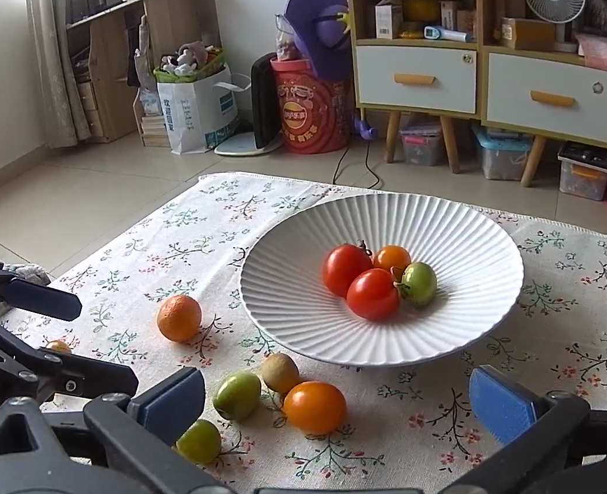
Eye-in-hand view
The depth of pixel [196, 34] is 1.721 m.
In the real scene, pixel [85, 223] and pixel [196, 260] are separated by 1.145 m, point to point.
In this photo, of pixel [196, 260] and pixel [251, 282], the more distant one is pixel [196, 260].
